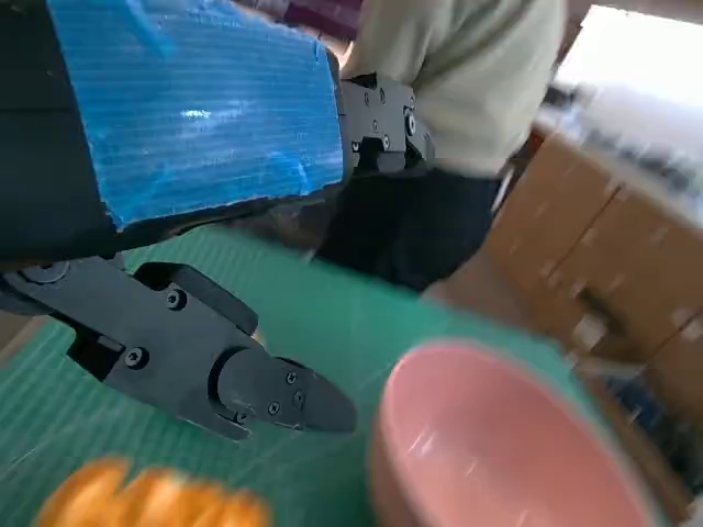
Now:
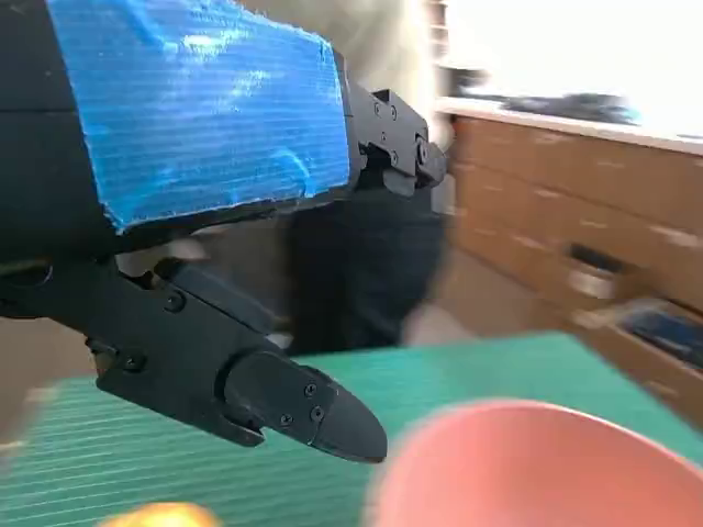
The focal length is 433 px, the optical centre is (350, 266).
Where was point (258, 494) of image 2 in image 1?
[265, 322]
